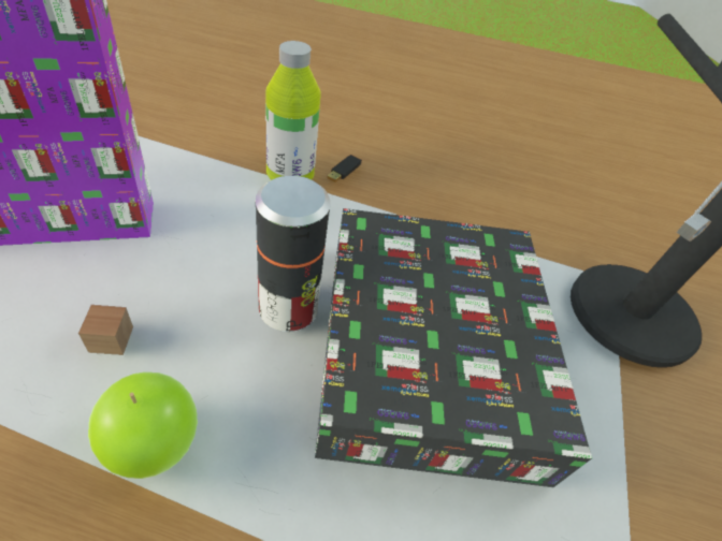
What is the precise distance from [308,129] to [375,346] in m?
0.26

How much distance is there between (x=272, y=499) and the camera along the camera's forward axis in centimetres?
32.9

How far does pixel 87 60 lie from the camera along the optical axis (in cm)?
33.5

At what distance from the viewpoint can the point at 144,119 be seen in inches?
23.75

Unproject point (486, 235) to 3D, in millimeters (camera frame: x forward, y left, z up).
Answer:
(452, -113, 32)

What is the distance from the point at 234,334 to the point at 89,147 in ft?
0.64

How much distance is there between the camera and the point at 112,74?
0.36 meters

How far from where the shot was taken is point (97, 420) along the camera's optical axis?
0.956 ft

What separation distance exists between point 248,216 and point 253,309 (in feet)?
0.41

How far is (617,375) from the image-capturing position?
442mm

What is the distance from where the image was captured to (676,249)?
0.42m

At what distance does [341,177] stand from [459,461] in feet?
1.14

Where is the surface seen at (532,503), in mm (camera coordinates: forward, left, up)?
(355, -121, -167)

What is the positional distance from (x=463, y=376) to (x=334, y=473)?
0.12 metres

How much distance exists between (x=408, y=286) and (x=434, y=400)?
0.10 m

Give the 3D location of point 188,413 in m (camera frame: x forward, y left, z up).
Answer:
(0.312, 0.114, -0.095)

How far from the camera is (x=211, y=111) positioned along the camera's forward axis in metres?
0.64

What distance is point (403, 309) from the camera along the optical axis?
1.249ft
